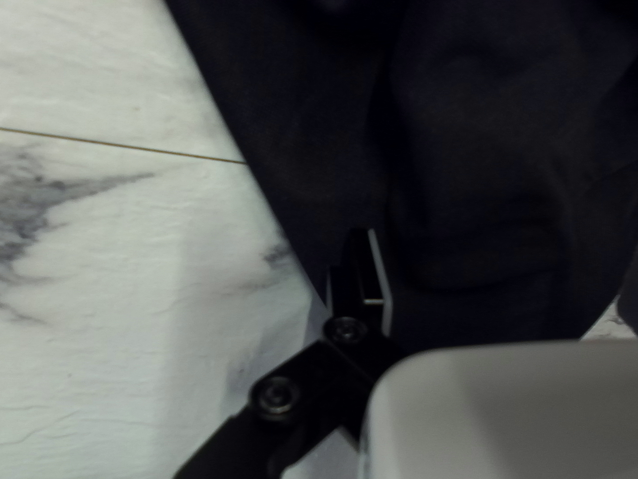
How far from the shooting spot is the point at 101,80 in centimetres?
12.0

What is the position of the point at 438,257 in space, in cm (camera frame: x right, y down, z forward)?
(4.3, 0.6, 17.0)

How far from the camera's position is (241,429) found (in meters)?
0.09

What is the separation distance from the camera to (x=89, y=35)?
4.56 inches

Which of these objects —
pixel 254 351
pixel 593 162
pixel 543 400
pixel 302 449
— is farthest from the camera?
pixel 593 162

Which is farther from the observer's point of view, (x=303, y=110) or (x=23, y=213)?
(x=303, y=110)

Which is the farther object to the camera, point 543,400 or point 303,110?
point 303,110

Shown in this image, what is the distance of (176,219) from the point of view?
0.460ft

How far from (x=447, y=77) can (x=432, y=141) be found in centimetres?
2.0

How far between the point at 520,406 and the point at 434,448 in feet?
0.05

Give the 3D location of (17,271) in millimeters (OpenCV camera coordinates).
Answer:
(-83, 9, 126)

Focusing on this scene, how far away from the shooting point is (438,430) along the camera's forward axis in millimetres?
68

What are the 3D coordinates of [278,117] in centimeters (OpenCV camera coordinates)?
(-1.2, -3.7, 14.2)

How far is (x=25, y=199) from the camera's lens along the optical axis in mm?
121

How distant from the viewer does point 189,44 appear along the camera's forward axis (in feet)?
0.41

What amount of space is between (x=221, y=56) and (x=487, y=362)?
0.10 m

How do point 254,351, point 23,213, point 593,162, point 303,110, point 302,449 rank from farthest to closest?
point 593,162 > point 254,351 > point 303,110 > point 23,213 > point 302,449

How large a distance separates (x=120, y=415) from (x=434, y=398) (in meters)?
0.12

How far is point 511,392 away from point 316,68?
0.356 feet

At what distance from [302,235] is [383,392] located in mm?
85

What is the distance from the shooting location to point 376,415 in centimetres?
7.4

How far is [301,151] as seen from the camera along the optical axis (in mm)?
149
